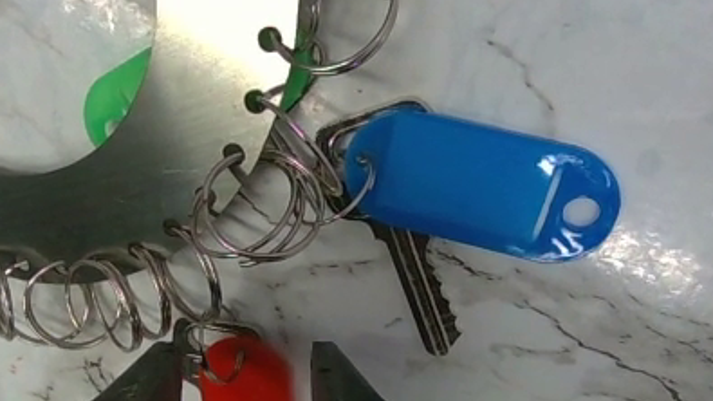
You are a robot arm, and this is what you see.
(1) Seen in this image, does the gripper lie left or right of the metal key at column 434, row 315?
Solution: Left
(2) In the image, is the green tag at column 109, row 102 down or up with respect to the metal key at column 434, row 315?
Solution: Up
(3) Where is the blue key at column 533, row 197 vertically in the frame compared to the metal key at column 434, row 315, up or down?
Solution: Up
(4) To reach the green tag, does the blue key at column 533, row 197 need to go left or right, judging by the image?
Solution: Left
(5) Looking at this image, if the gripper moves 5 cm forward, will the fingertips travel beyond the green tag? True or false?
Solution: True
